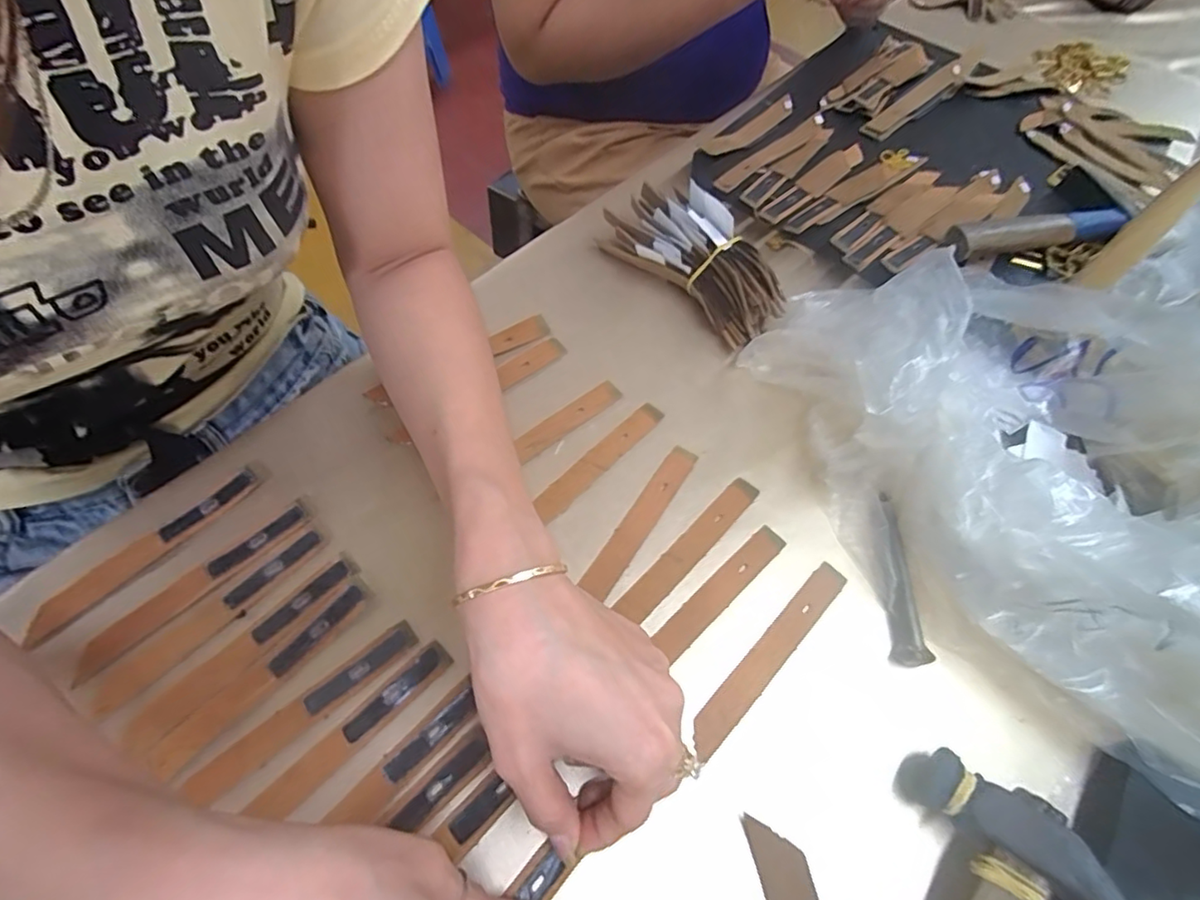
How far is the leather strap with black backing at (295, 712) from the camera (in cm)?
27.7
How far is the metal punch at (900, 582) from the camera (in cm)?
31.9
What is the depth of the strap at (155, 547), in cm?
30.9
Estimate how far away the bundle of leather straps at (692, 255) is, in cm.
41.0
